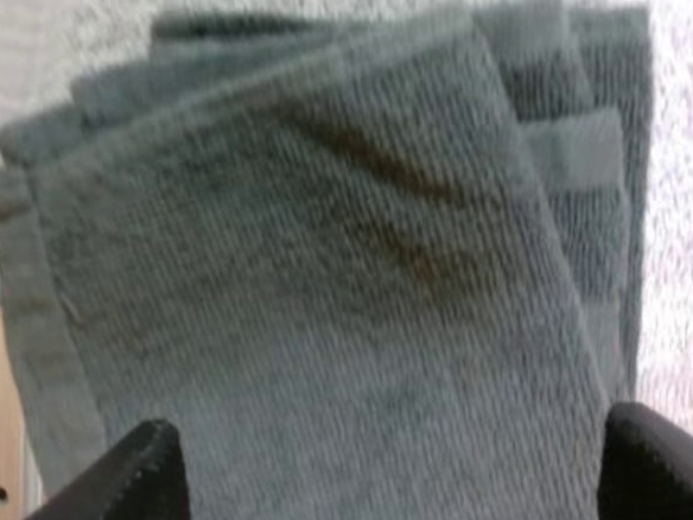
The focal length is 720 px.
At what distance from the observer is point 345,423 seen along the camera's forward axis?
18.4 centimetres

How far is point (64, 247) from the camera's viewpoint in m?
0.18

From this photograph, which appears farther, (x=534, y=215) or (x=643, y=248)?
(x=643, y=248)

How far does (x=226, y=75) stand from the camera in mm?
180

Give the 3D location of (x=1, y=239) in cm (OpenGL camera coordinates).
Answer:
(-8.7, 0.5, -18.5)

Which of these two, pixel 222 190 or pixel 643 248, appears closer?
pixel 222 190

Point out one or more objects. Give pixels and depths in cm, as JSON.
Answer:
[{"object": "layered towel", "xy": [323, 295], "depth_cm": 18.0}]

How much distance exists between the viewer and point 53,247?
18.0 cm

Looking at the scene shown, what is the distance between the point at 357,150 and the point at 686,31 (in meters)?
0.11

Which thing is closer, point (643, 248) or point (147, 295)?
point (147, 295)

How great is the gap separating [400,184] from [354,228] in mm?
16

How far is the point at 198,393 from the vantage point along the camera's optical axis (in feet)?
0.61

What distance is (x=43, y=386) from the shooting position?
191 mm

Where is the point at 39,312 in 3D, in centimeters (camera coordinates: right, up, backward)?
(-7.7, -1.3, -18.5)

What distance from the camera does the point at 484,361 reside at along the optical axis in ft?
0.58

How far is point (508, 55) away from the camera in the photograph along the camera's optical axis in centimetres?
17.2

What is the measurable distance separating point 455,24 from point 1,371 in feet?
0.53
